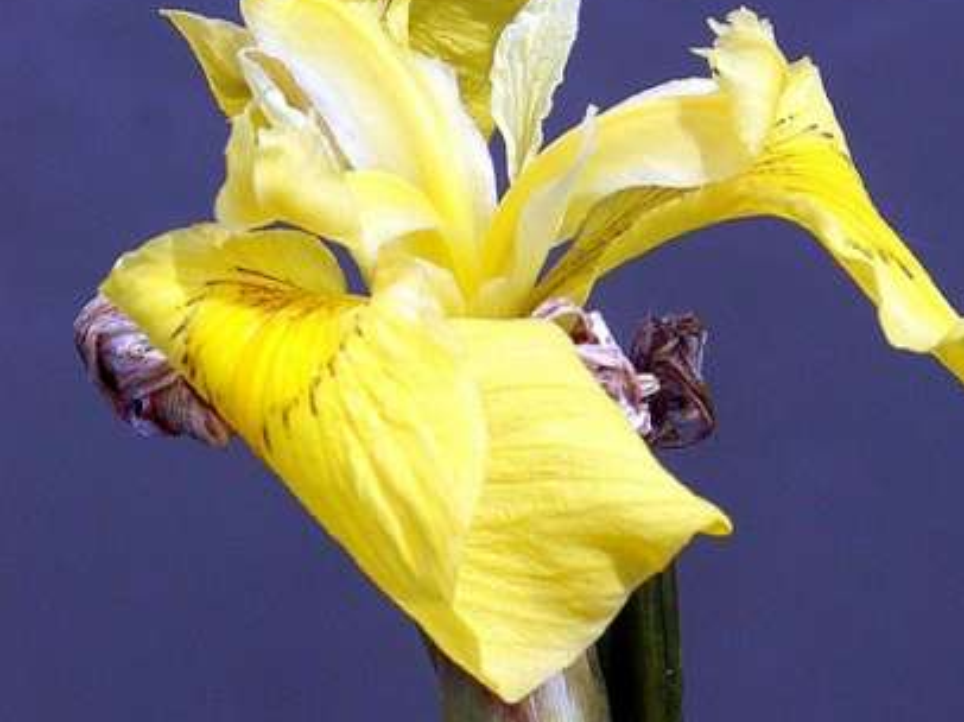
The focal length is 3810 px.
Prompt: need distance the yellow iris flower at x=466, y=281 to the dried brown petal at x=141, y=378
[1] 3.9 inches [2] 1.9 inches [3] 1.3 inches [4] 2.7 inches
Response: 3

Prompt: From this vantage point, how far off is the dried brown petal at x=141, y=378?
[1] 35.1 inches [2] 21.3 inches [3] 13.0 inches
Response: 3

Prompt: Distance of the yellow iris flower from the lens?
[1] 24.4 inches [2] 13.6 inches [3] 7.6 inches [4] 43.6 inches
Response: 2

